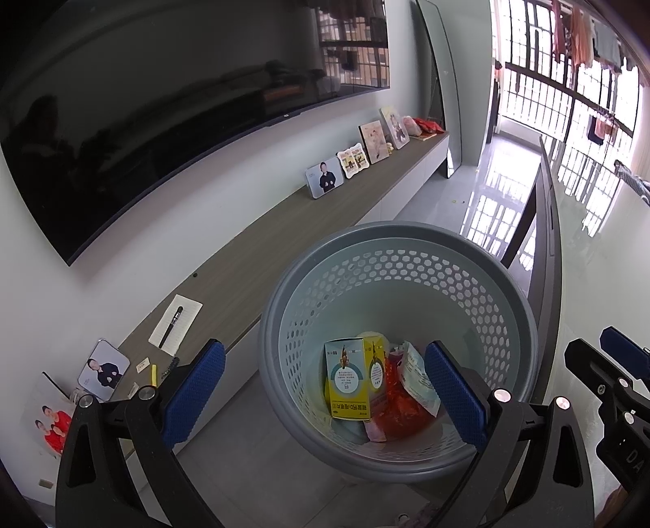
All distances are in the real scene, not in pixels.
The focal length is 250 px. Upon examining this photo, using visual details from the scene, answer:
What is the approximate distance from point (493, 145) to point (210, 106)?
3.081m

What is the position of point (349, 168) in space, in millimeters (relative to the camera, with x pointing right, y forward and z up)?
(102, 979, 433)

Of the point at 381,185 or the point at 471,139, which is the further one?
the point at 471,139

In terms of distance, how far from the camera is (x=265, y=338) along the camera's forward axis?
0.202 m

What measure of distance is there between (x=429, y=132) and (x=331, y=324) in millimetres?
1506

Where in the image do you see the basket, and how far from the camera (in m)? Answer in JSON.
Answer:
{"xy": [508, 284], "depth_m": 0.206}

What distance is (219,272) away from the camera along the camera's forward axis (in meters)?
0.719

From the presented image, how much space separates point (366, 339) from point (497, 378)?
0.596 feet

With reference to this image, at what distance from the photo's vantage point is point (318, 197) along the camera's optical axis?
2.999 feet

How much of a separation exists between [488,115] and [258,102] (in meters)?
2.094

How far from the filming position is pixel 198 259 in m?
0.737

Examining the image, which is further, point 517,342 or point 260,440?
point 260,440

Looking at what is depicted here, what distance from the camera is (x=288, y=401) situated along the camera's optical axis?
16.7 cm

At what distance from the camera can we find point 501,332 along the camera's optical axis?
0.709ft

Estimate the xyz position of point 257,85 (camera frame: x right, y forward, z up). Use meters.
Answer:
(-0.184, 0.525, 0.511)

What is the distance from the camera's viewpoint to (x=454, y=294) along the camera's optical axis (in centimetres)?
29.3

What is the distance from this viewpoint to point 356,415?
30.2 cm

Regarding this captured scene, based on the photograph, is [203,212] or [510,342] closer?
[510,342]
